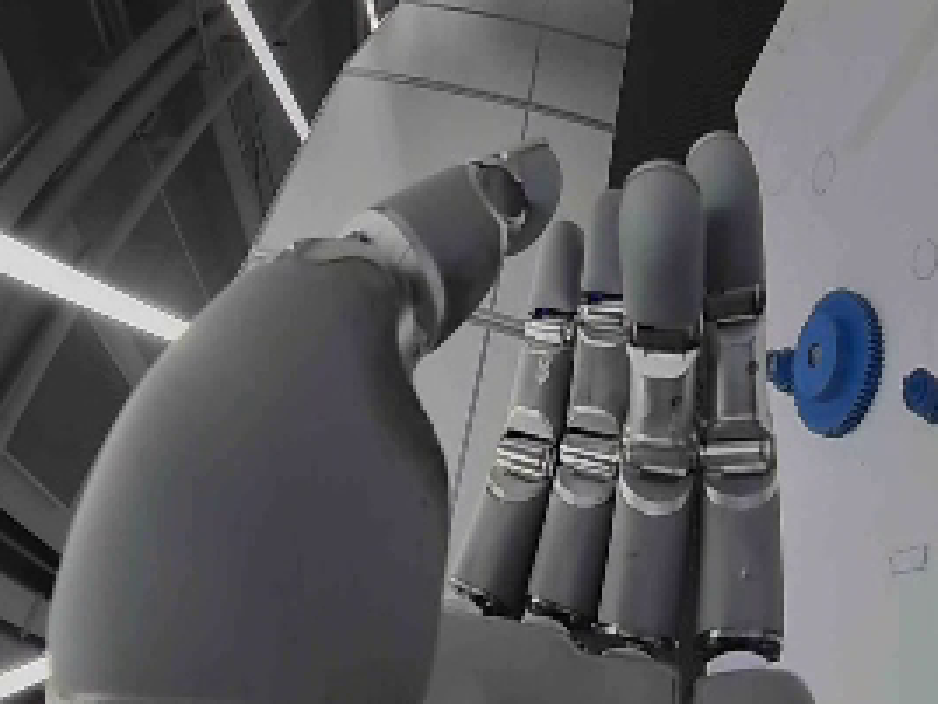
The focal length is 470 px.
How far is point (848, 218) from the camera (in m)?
0.19
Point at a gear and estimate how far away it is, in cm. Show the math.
Position in the image: (834, 348)
Opposite edges: (836, 292), (836, 436)
Apparent span = 436 - 292 = 144 px
Actual span: about 5.6 cm
Distance = focal length * actual span / apparent span = 470 * 5.6 / 144 = 18.3 cm
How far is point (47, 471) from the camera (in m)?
1.87
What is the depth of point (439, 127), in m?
1.81
